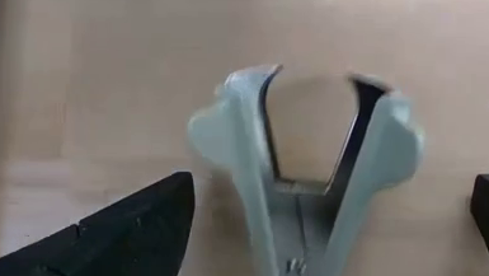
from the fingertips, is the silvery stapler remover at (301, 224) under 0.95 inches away yes
